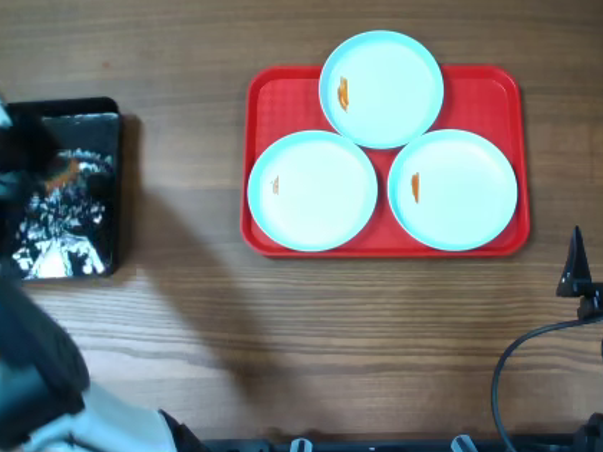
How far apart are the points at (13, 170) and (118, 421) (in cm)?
31.6
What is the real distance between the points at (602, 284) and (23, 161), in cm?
64.7
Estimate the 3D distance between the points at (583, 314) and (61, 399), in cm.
52.1
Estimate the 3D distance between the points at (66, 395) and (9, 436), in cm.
5.5
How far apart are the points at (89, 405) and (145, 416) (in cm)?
13.9
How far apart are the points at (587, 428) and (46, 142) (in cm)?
69.0
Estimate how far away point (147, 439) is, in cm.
63.5
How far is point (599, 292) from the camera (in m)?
0.686
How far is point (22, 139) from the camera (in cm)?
73.6
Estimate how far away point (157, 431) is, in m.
0.663
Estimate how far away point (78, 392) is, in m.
0.505
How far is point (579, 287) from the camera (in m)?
0.689
